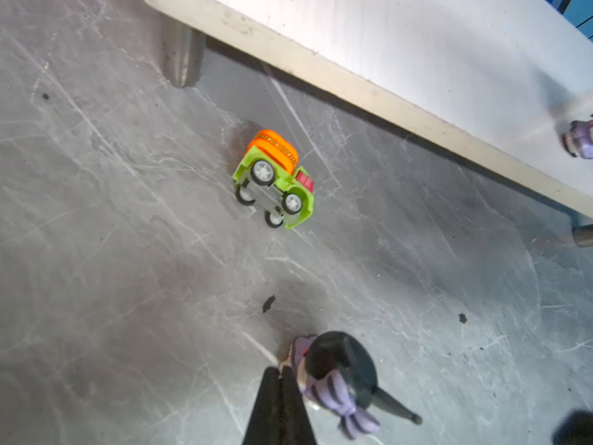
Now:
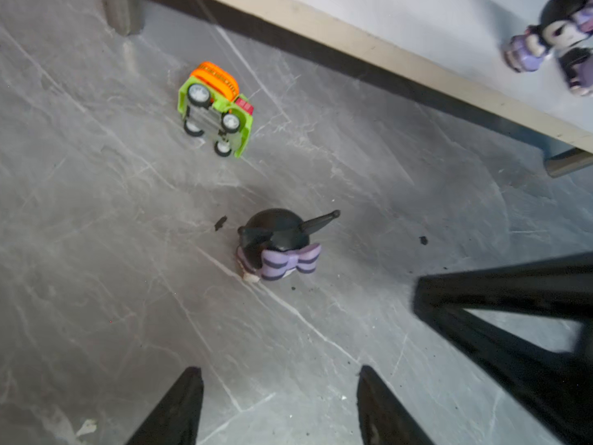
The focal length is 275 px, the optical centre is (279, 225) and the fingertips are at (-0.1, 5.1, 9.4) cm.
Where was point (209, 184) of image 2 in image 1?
[258, 259]
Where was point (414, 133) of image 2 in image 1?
[456, 199]
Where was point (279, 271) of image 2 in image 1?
[337, 406]
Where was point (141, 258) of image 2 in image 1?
[187, 347]
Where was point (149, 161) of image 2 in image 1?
[200, 233]
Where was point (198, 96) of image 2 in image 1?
[262, 174]
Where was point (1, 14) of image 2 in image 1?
[52, 61]
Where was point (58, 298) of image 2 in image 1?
[98, 397]
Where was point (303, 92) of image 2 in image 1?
[353, 154]
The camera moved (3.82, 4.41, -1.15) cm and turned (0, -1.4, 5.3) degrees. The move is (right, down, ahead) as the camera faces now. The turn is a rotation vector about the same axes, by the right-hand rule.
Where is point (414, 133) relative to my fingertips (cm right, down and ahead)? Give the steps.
In image 1: (456, 199)
Lens distortion: small, but non-square pixels can throw off triangulation
Depth: about 25.8 cm
Right of the camera: about 12.7 cm
Down from the camera: about -8.1 cm
Offset = (right, down, depth) - fingertips = (12.7, -8.1, 25.8) - (-0.1, 5.1, 9.4) = (12.8, -13.2, 16.4) cm
Between the fingers? no
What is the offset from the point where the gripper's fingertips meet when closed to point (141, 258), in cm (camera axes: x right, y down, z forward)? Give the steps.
In image 1: (187, 347)
Lens distortion: small
With the camera's turn undone = (187, 347) rotated by (0, 1.4, -5.3) degrees = (206, 354)
Disparity in y = 354 - 258 = 96 px
Pixels from centre = 354 - 225 = 129 px
Depth = (focal length * move down - pixels from centre * move ahead) / disparity = (275 * 4.41 - 129 * (-1.15)) / 96 = (1212.75 - (-148.35)) / 96 = 1361.1 / 96 = 14.2 cm
Right of the camera = (x - centre x) * depth / focal length = (141 - 279) * 14.2 / 275 = -7.1 cm
Down from the camera = (y - centre y) * depth / focal length = (258 - 225) * 14.2 / 275 = 1.7 cm
Offset = (right, down, depth) - fingertips = (-7.1, 1.7, 14.2) - (-0.1, 5.1, 9.4) = (-7.0, -3.4, 4.8) cm
Between the fingers? no
